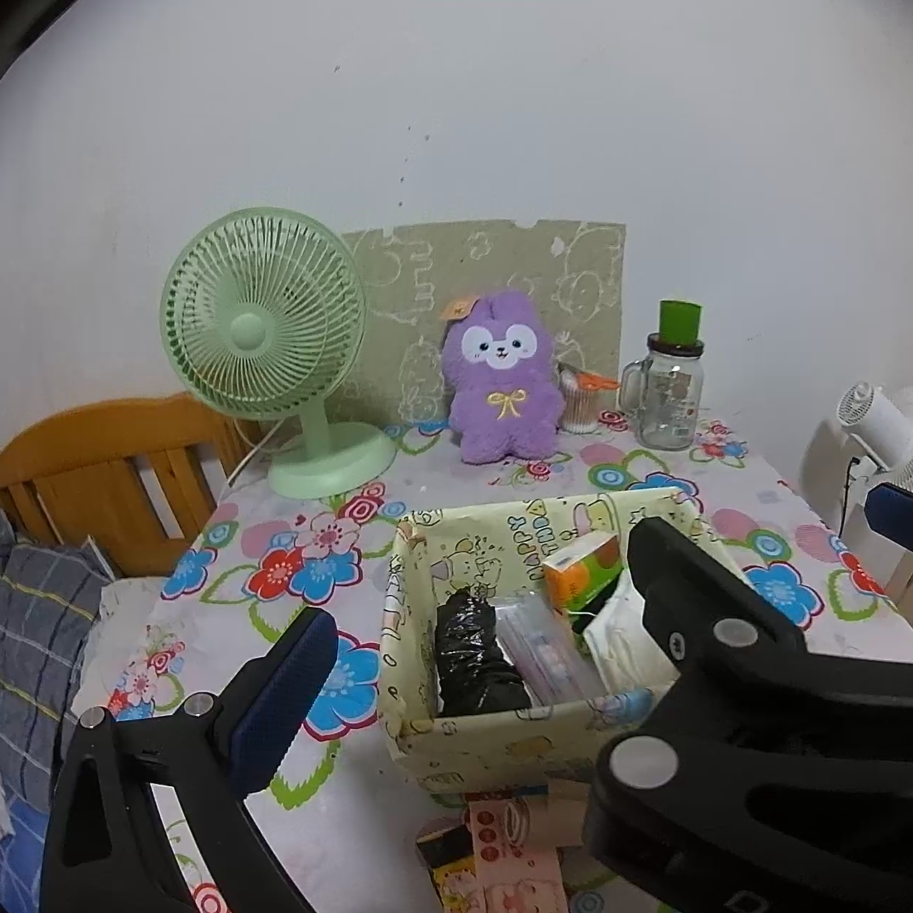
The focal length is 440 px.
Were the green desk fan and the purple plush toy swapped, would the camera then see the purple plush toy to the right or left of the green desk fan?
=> left
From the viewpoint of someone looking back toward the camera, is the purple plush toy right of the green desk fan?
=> no
